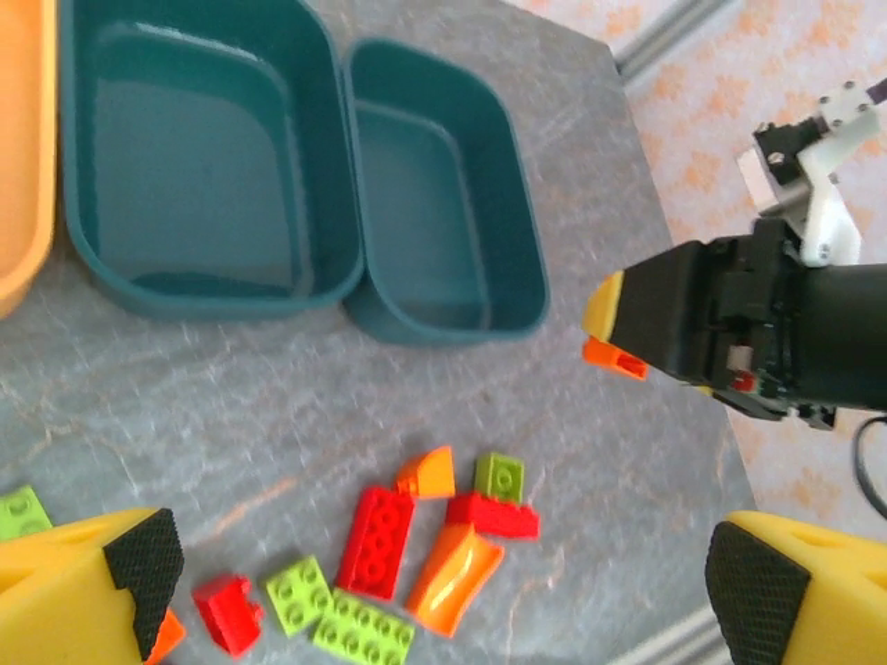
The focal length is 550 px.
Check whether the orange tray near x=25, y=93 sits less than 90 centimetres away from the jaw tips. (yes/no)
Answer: Yes
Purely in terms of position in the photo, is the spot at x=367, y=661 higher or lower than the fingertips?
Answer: Lower
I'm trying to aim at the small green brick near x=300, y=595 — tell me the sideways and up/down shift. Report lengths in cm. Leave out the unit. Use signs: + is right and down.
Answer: [-8.2, 19.9]
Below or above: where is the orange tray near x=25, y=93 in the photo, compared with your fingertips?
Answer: Above
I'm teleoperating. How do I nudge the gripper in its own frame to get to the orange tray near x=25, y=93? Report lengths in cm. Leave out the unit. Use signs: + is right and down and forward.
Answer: [-25.3, -6.1, 28.3]
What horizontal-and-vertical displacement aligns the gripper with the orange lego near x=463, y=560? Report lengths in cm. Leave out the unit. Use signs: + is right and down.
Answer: [1.4, 22.5]
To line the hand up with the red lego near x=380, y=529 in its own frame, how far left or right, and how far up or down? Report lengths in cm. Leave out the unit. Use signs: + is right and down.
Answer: [-4.0, 19.4]
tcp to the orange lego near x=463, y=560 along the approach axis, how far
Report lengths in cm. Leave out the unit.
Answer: 19.4
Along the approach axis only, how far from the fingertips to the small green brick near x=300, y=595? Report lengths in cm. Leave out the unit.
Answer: 14.5
